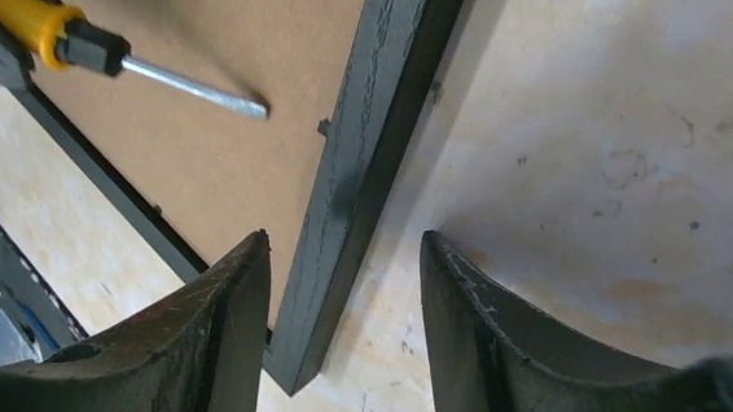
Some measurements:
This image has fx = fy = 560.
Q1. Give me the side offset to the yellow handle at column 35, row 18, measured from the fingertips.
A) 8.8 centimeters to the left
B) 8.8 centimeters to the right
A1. A

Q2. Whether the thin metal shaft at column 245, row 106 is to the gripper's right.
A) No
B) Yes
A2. A

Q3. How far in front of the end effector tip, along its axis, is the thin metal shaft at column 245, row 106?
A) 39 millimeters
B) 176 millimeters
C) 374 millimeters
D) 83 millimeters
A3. A

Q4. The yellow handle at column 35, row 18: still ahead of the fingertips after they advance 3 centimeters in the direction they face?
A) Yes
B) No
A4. A

